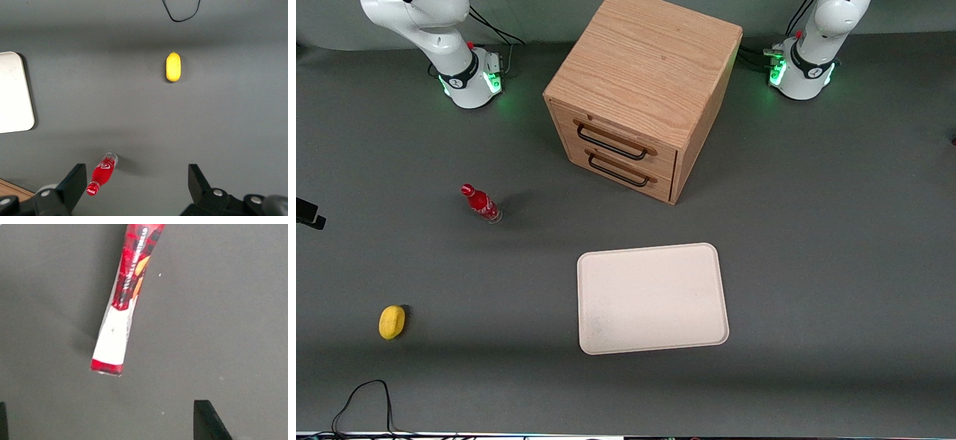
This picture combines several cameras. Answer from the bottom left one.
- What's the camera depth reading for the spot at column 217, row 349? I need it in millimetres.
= 521
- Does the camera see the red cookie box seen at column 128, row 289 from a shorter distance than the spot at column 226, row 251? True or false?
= true
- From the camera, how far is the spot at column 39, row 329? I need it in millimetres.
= 493
